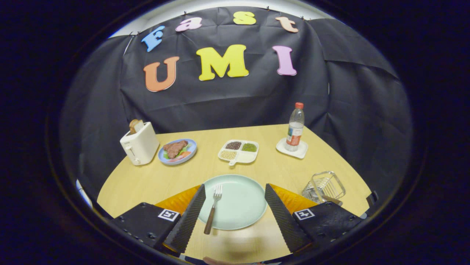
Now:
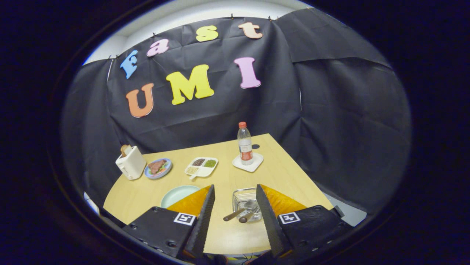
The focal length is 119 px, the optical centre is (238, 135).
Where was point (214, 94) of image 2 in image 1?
[248, 75]
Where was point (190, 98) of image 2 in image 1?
[221, 75]
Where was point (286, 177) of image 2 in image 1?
[331, 164]
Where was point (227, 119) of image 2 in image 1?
[259, 103]
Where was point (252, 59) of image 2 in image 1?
[289, 49]
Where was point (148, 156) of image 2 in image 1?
[161, 136]
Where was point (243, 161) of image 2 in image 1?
[289, 146]
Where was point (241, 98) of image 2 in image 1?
[275, 83]
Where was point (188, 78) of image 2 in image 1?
[222, 55]
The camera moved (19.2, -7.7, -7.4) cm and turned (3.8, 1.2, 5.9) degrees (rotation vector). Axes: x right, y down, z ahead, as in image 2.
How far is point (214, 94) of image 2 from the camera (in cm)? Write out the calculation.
Same point in image 1: (248, 75)
Lens distortion: too large to triangulate
Depth ≈ 81.9 cm
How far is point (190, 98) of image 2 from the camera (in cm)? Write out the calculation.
Same point in image 1: (221, 75)
Lens distortion: too large to triangulate
Depth ≈ 79.4 cm
